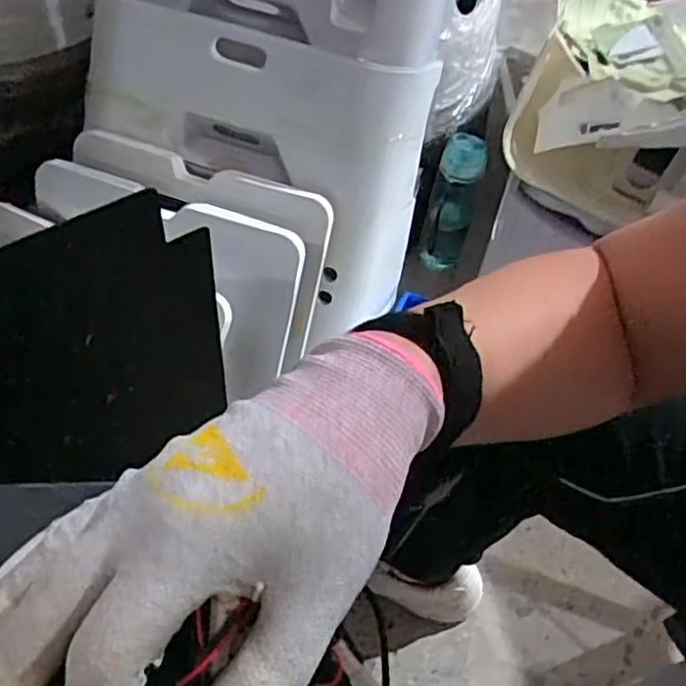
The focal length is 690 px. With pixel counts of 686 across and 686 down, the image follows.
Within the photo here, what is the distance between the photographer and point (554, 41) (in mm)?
983

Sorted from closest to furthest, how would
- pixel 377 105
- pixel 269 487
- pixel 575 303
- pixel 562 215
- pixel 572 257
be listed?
1. pixel 269 487
2. pixel 575 303
3. pixel 572 257
4. pixel 377 105
5. pixel 562 215

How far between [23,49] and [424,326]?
1.09 metres

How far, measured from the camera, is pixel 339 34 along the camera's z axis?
793 mm

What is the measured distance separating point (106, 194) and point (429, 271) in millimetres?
592

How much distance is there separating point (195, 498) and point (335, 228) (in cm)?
70.9

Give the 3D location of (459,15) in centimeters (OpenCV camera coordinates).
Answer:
(16.7, -47.2, 98.7)

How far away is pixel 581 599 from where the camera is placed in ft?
2.83

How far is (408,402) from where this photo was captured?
23.1cm

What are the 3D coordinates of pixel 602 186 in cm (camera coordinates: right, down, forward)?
(40.4, -24.4, 106.8)

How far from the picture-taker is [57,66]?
109.9 centimetres

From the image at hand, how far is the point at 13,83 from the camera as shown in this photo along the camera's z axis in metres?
1.07

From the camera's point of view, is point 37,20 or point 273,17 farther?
point 37,20

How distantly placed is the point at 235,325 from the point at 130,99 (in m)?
0.32

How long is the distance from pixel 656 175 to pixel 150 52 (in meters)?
0.77

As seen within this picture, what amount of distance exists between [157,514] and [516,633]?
747 millimetres

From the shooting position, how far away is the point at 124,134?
0.90 metres

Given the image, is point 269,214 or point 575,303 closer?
point 575,303

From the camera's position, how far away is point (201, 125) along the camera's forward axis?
2.899ft

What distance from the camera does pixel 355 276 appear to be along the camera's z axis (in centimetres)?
93.9

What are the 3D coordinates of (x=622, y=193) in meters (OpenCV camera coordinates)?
(0.443, -0.236, 1.084)

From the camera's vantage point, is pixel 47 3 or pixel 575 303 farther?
pixel 47 3

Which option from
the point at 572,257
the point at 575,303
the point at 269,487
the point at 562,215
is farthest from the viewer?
the point at 562,215
